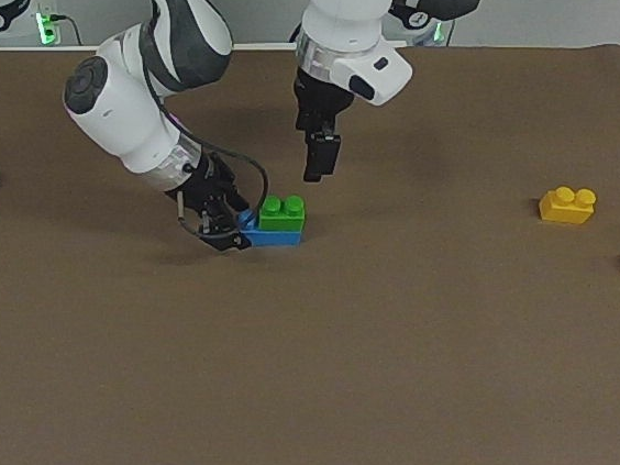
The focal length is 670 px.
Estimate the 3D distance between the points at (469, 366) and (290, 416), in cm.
25.3
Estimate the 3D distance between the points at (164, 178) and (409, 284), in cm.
40.3
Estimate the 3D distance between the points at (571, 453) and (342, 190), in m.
0.464
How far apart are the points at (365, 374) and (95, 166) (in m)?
0.518
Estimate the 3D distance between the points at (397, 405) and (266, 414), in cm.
17.1
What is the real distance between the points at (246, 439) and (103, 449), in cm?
17.8
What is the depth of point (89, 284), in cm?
96.5
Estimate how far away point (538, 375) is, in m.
0.896
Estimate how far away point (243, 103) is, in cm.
117.0
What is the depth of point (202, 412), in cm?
86.4
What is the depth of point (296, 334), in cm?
92.9
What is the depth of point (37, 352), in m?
0.906
